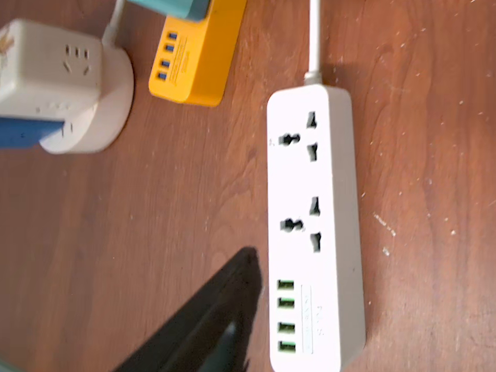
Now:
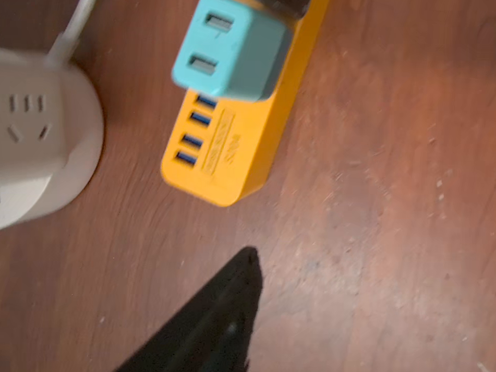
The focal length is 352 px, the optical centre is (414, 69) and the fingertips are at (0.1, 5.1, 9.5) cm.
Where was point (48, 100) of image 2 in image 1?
[91, 53]
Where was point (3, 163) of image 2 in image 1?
[57, 81]
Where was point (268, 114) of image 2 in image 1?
[205, 34]
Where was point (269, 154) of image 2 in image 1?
[221, 74]
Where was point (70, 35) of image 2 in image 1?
[113, 23]
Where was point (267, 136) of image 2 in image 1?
[209, 52]
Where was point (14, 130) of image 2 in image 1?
[67, 65]
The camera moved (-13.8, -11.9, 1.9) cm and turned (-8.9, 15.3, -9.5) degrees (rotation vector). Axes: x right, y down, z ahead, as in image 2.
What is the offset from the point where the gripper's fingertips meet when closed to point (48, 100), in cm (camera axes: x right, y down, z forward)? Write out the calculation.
Same point in image 1: (91, 53)
Lens distortion: small
With the camera's turn undone = (91, 53) rotated by (8.9, -15.3, 9.5) degrees = (-150, -108)
Disparity in y = -108 − 100 = -208 px
Pixels from centre = -108 − 69 = -177 px
Depth = (focal length × move down − pixels from centre × move ahead) ÷ disparity = (352 × (-11.9) − (-177) × 1.9) ÷ (-208) = (-4188.8 − (-336.3)) ÷ (-208) = -3852.5 ÷ (-208) = 18.5 cm
Right of the camera = (x − centre x) × depth ÷ focal length = (48 − 414) × 18.5 ÷ 352 = -19.2 cm
Down from the camera = (y − centre y) × depth ÷ focal length = (100 − 69) × 18.5 ÷ 352 = 1.6 cm
From the fingertips = (right, down, depth) − fingertips = (-19.2, 1.6, 18.5) − (0.1, 5.1, 9.5) = (-19.3, -3.5, 9.0) cm
Would closing now pinch that exact spot? no
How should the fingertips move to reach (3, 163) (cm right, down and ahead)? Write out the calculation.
Same point in image 1: (57, 81)
Lens distortion: small
With the camera's turn undone = (57, 81) rotated by (8.9, -15.3, 9.5) degrees = (-218, -79)
Disparity in y = -79 − 163 = -242 px
Pixels from centre = -79 − 69 = -148 px
Depth = (focal length × move down − pixels from centre × move ahead) ÷ disparity = (352 × (-11.9) − (-148) × 1.9) ÷ (-242) = (-4188.8 − (-281.2)) ÷ (-242) = -3907.6 ÷ (-242) = 16.1 cm
Right of the camera ≈ -18.9 cm
Down from the camera ≈ 4.0 cm
From the fingertips = (right, down, depth) − fingertips = (-18.9, 4.0, 16.1) − (0.1, 5.1, 9.5) = (-19.0, -1.1, 6.6) cm
Would closing now pinch that exact spot? no
